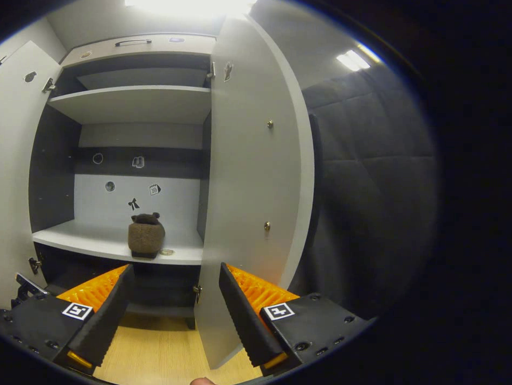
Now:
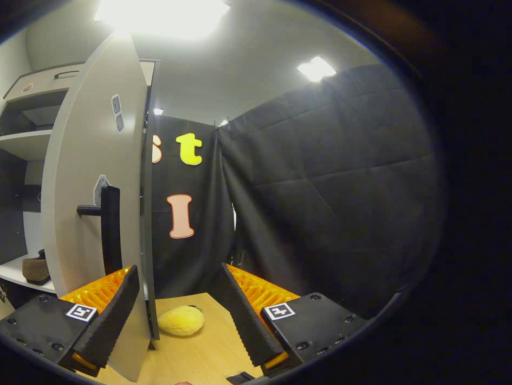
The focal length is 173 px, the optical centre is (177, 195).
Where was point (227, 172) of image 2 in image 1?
hidden
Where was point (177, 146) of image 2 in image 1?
hidden
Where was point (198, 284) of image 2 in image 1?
hidden
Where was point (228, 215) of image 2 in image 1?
hidden
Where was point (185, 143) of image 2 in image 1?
hidden
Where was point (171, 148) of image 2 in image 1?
hidden
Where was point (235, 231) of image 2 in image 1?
hidden
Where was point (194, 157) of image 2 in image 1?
hidden
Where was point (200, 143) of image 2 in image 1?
hidden
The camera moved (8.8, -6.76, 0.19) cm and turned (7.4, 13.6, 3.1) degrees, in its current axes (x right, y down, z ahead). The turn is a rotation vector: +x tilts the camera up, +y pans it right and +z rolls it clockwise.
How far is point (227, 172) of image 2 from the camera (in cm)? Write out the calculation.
Same point in image 1: hidden, so can't triangulate
Depth ~ 120.5 cm
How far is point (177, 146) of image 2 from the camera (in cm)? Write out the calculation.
Same point in image 1: hidden, so can't triangulate
Depth ~ 122.5 cm
